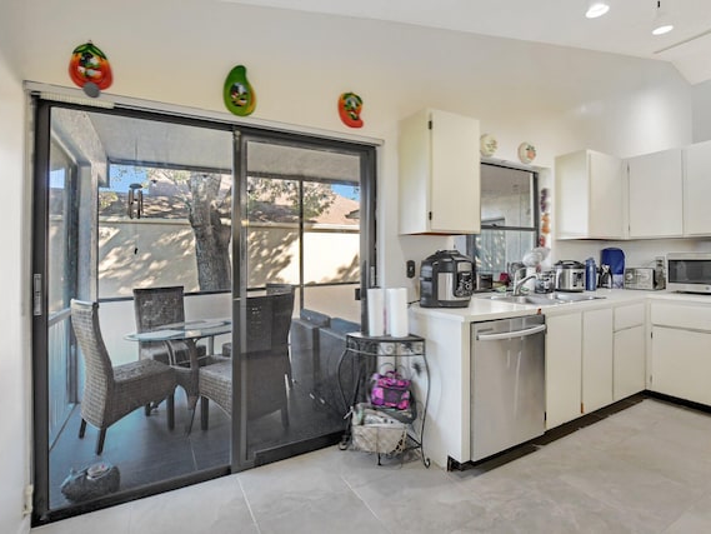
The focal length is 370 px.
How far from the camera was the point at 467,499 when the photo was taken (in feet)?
6.38

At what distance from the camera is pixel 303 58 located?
7.68ft

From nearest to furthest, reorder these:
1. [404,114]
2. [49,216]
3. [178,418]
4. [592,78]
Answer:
[49,216], [178,418], [404,114], [592,78]

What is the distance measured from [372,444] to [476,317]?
3.21ft

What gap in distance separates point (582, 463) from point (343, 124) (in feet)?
8.55

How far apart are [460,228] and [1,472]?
2.61m

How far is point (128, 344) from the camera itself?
203 centimetres

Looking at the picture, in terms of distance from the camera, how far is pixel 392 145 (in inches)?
106

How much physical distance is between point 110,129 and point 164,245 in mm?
648

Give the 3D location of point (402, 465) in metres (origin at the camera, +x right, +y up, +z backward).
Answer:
(0.29, -1.22, -2.28)

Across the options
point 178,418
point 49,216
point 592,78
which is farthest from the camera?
point 592,78

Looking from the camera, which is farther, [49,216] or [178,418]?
[178,418]

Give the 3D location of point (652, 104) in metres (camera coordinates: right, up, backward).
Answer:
(3.32, 1.81, -4.12)

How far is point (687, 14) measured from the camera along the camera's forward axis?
3.06 metres

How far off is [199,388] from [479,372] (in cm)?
165

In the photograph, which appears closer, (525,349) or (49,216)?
(49,216)

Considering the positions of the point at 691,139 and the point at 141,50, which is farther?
the point at 691,139

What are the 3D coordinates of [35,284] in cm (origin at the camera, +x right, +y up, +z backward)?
(-148, -8, -176)

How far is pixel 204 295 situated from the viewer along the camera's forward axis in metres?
2.18

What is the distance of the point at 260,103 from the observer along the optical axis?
7.23 ft

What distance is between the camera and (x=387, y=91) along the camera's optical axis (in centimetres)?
266

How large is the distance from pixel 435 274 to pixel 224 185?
1.43 meters

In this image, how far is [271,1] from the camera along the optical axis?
2202 millimetres
